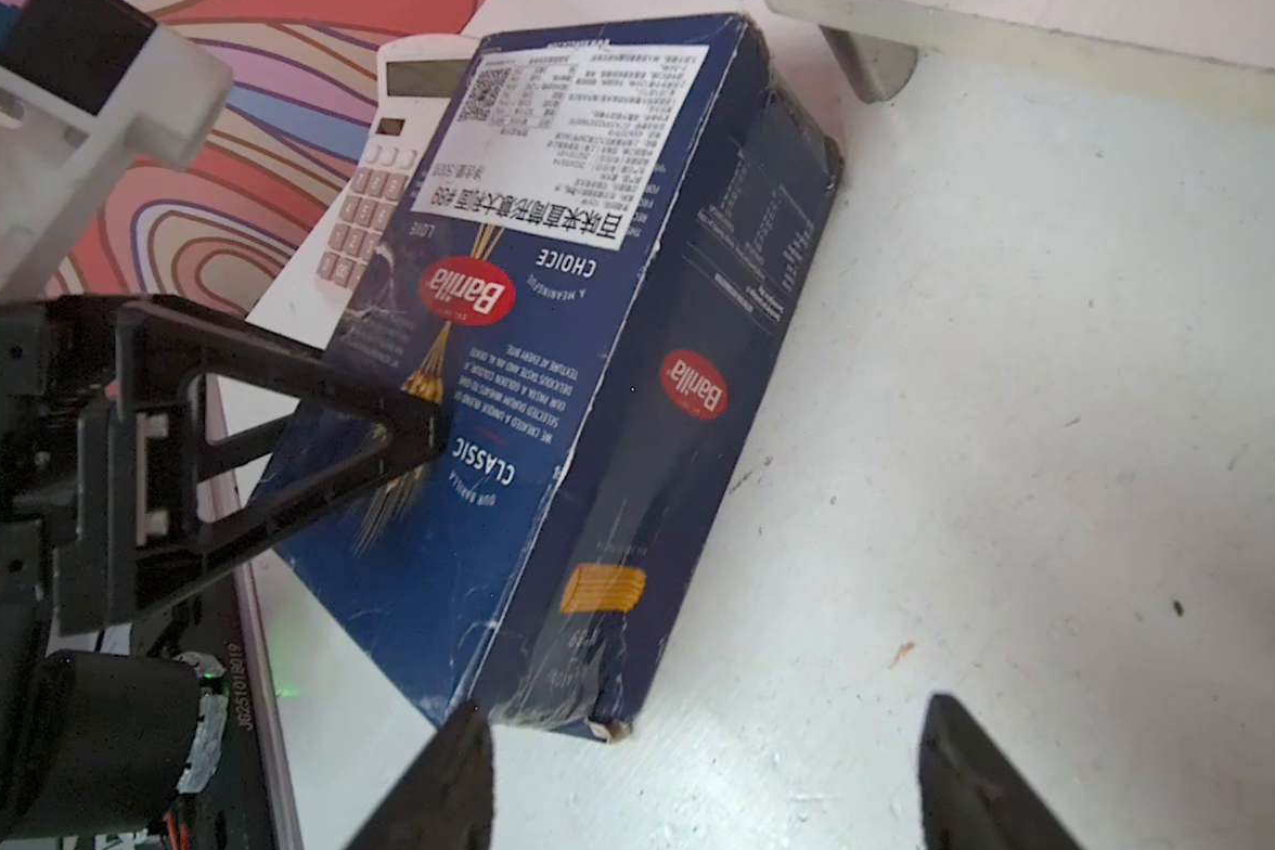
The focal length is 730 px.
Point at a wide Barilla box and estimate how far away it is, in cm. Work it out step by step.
Pixel: (578, 290)
Edges: (415, 703), (682, 17)
Apparent size = √((682 − 415)² + (703 − 17)²) = 736 px
True size ≈ 19.9 cm
Depth = focal length × true size / apparent size = 730 × 19.9 / 736 = 19.7 cm
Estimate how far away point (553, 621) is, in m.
0.190
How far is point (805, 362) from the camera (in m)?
0.243
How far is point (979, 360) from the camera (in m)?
0.212
